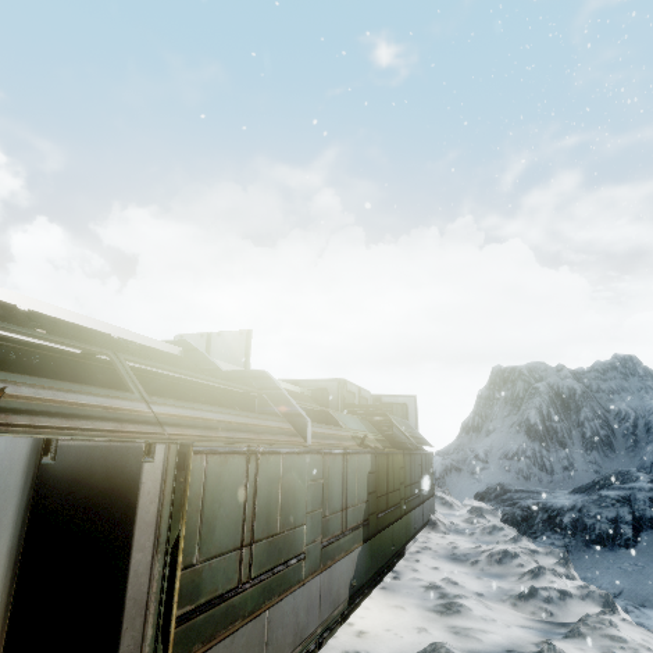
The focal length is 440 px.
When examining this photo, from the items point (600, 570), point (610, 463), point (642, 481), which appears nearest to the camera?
point (600, 570)

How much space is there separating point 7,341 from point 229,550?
3114mm

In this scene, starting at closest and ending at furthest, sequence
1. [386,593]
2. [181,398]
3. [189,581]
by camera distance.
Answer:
[189,581]
[386,593]
[181,398]

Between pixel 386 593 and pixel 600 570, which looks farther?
pixel 600 570

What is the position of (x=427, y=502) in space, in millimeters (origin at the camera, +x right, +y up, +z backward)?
(3859, -6891, -17816)

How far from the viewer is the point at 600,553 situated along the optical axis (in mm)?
16242

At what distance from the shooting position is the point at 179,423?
465 cm

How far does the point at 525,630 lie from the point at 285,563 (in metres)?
5.35

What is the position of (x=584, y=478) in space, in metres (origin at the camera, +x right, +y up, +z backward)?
(16.75, -10.00, -30.49)

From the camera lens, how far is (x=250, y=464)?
512 cm

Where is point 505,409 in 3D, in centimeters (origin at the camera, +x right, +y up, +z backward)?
(1458, -686, -3790)

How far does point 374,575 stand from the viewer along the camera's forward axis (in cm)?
985

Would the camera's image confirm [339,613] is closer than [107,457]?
No

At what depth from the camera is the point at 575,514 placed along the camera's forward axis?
1890cm

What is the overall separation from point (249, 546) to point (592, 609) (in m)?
9.25

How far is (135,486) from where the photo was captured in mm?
3618

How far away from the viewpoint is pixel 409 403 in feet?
62.7

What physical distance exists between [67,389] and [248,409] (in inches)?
485

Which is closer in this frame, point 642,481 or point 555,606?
point 555,606

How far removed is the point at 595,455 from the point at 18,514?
118ft

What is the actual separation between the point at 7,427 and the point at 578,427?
37008 mm

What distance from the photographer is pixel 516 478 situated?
31.4 metres

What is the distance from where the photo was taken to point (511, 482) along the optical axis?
1226 inches
